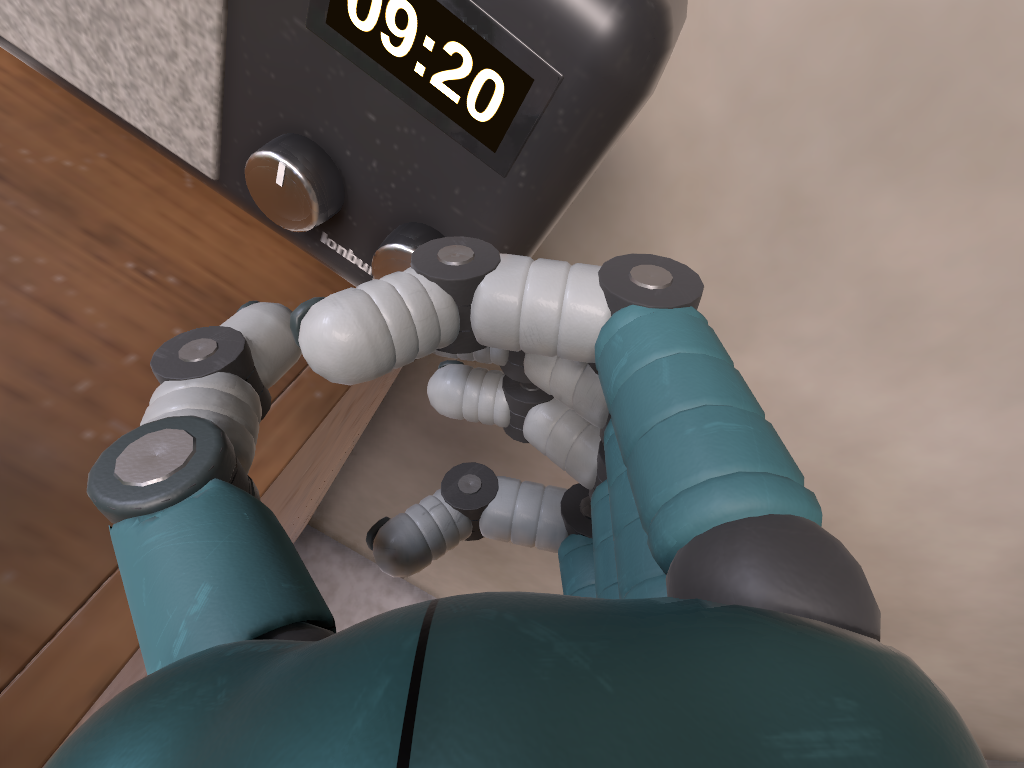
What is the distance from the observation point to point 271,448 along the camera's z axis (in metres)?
0.168

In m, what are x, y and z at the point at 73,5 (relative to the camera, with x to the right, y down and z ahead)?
(-0.134, -0.116, 0.148)

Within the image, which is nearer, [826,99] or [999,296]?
[826,99]

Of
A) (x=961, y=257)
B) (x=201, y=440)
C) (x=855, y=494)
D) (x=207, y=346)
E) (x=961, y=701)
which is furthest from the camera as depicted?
(x=961, y=701)

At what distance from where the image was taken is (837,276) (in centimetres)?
29.8

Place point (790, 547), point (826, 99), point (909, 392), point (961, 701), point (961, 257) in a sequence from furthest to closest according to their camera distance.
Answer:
point (961, 701), point (909, 392), point (961, 257), point (826, 99), point (790, 547)

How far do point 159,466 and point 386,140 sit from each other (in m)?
0.110

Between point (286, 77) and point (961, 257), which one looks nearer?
point (286, 77)

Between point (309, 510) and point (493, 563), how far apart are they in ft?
0.981

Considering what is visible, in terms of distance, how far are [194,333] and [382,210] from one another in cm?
7.3

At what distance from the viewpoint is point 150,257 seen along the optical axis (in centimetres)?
18.1

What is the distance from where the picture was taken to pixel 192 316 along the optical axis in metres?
0.178

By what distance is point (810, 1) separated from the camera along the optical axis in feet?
0.723

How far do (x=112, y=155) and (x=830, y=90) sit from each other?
32.7cm

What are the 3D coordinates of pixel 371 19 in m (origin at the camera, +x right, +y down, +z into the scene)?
(-0.036, -0.094, 0.124)

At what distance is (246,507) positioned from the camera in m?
0.086

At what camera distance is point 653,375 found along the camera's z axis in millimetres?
64

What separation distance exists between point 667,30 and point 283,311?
4.82 inches

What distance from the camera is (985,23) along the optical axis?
20.8 cm

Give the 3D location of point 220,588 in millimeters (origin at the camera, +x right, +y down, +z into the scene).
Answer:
(-43, 30, 72)

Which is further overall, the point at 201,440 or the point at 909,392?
the point at 909,392

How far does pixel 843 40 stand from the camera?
225mm

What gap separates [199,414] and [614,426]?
85mm
